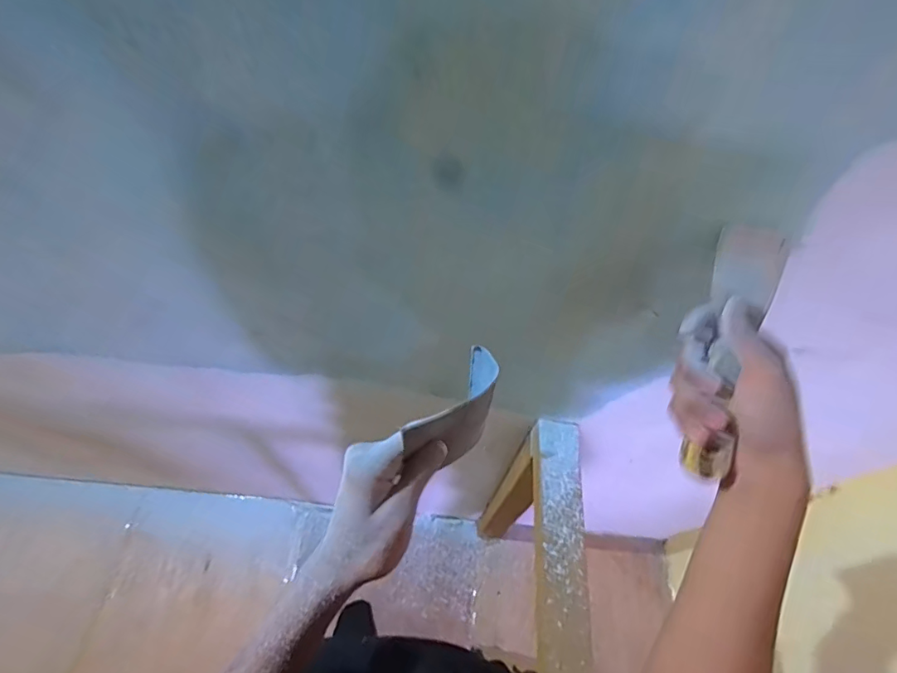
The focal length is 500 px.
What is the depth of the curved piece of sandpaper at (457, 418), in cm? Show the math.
Endpoints: (494, 357), (404, 461)
True size ≈ 10.5 cm
Size in pixels = √((494 - 404)² + (461 - 357)²) = 138 px
Distance from the camera = focal length · true size / size in pixels = 500 · 10.5 / 138 = 38.0 cm
